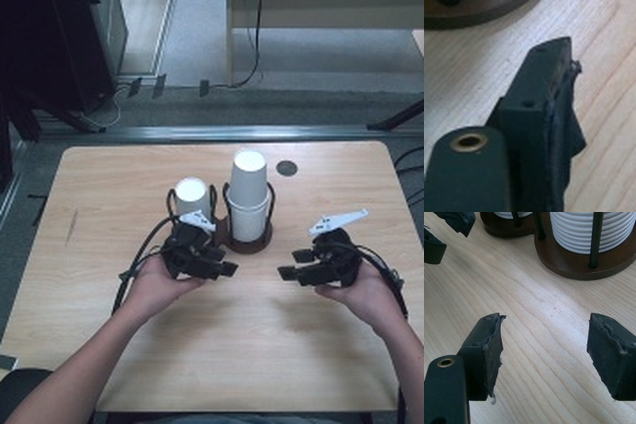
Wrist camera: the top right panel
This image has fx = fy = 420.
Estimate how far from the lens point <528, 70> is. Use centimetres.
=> 8.7 centimetres
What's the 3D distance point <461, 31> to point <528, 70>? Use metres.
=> 0.087 metres
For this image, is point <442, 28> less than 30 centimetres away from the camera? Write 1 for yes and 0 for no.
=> 1
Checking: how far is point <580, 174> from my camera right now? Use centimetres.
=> 15.6 centimetres
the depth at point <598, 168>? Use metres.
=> 0.158 metres
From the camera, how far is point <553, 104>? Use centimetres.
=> 8.1 centimetres
